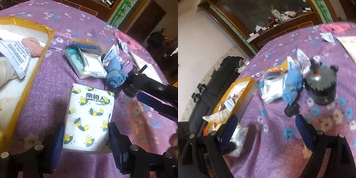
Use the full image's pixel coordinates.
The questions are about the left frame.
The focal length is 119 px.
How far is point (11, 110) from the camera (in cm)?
13.9
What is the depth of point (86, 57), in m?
0.266
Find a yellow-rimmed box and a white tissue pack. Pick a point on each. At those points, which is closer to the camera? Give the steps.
Yellow-rimmed box: pixel (9, 101), depth ≈ 14.5 cm
White tissue pack: pixel (90, 114), depth ≈ 11.4 cm
Depths: 11.4 < 14.5
Closer: white tissue pack
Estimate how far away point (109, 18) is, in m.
1.125
